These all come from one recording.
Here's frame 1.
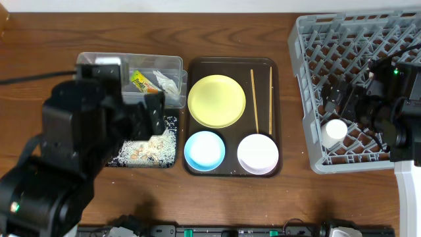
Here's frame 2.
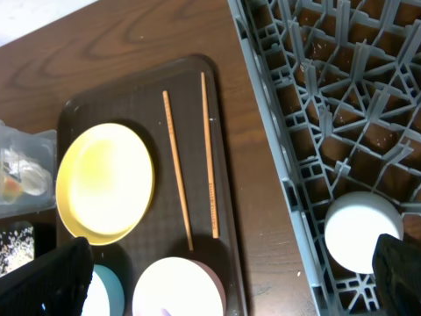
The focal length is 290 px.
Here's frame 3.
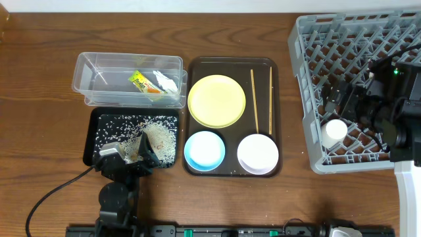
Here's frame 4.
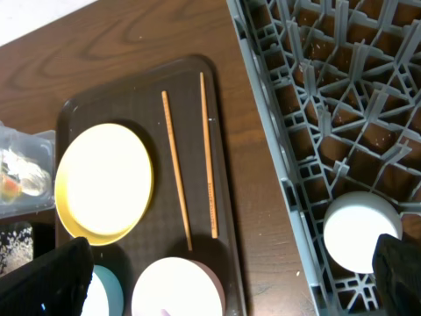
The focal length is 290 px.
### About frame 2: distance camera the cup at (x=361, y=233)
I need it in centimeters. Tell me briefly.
It's about 22.7 centimeters away.

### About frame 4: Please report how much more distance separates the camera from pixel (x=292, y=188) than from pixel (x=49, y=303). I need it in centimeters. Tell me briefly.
That's about 18.9 centimeters.

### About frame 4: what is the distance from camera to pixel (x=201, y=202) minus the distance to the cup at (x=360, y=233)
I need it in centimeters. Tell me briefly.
Pixel (x=201, y=202) sits 16.8 centimeters further back.

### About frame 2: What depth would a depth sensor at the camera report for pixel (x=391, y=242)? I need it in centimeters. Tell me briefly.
It's 8.4 centimeters away.

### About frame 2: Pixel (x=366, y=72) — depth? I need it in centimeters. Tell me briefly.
The camera is 32.1 centimeters from pixel (x=366, y=72).

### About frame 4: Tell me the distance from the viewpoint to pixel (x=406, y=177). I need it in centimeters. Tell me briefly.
30.1 centimeters or so.

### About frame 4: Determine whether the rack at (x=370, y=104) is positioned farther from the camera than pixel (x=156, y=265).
no

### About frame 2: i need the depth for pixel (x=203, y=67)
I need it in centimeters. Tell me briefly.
Its depth is about 42.5 centimeters.

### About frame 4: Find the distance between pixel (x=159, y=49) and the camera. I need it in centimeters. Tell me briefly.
I'd estimate 46.8 centimeters.

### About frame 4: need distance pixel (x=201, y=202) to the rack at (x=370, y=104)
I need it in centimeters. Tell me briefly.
About 24.0 centimeters apart.

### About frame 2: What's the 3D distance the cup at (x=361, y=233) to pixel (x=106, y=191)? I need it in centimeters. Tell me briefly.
Roughly 37.0 centimeters.

